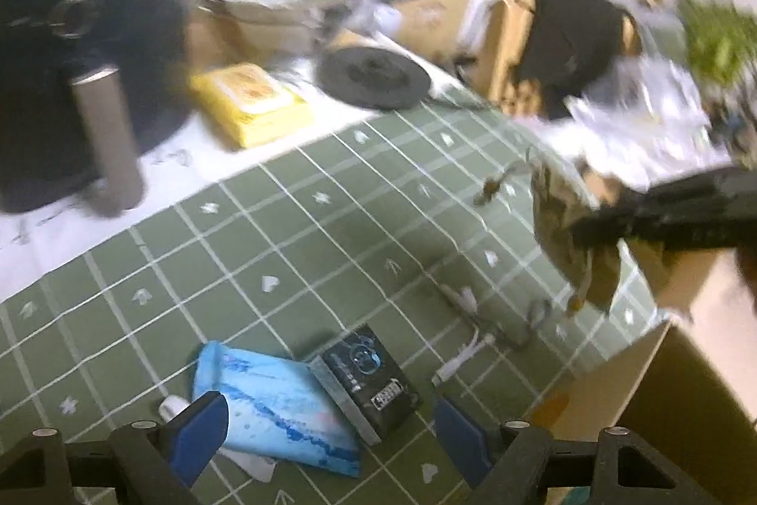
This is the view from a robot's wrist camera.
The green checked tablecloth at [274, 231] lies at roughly 15.9 inches from the camera.
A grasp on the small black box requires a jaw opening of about 2.8 inches.
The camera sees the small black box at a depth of 11.8 inches.
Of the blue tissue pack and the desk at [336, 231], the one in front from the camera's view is the blue tissue pack.
